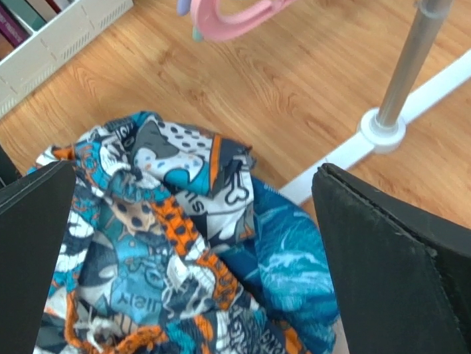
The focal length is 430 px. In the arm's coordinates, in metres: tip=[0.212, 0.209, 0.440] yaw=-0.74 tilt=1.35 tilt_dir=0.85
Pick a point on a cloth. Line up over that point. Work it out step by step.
Cloth: at (192, 283)
Spot straight below the gripper: (228, 274)
Error right in the picture ~ -0.034 m
Error up in the picture ~ -0.008 m
Picture right, in the arm's axes = (cos(yaw), sin(yaw)) = (cos(-0.74), sin(-0.74)) = (0.738, -0.674)
Picture up, in the arm's axes = (-sin(yaw), cos(yaw)) = (0.674, 0.738)
Move = error right * picture right + error up * picture up = -0.034 * (0.738, -0.674) + (-0.008) * (0.674, 0.738) = (-0.030, 0.017) m
Target = tip + move = (0.212, 0.209) + (-0.030, 0.017) = (0.182, 0.226) m
Distance to move = sqrt((-0.030)**2 + 0.017**2) = 0.034 m
Lined up already (within 0.02 m)? 0.034 >= 0.02, so no
